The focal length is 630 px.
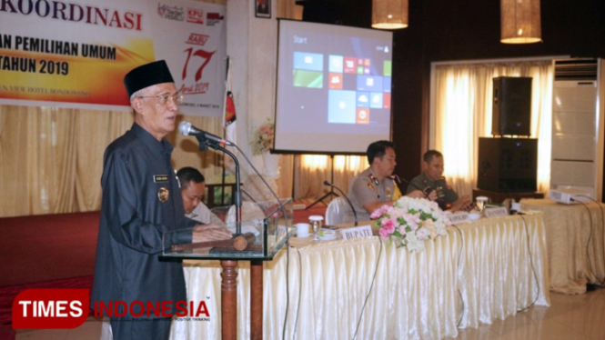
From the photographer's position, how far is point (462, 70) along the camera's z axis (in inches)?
401

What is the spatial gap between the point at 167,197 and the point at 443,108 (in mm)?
8698

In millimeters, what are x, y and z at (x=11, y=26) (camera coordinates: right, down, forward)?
(-3383, -1665, 7316)

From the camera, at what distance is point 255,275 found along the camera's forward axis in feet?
8.66

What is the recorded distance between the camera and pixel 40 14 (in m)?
7.55

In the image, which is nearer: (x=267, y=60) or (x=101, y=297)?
(x=101, y=297)

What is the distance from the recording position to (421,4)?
997 centimetres

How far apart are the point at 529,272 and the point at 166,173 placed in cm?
348

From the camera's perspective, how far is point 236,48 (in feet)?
26.3

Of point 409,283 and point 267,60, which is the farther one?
point 267,60

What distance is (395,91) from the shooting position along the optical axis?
10.5 meters

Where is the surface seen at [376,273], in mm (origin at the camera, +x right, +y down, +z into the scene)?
(431, 604, 3686)

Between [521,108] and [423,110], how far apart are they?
7.00 ft

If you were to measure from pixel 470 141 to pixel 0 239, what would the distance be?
703cm

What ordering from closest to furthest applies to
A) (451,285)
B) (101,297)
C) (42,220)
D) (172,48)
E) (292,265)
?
(101,297) < (292,265) < (451,285) < (42,220) < (172,48)

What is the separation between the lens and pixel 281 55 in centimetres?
724

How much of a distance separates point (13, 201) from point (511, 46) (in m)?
7.14

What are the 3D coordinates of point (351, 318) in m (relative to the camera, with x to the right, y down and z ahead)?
(0.28, 0.84, 3.57)

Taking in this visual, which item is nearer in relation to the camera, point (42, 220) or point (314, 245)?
point (314, 245)

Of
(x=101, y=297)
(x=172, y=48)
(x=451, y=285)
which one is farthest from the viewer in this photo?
(x=172, y=48)

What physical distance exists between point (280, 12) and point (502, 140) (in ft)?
13.7

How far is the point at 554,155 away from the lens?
8516 mm

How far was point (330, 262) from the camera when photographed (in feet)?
11.4
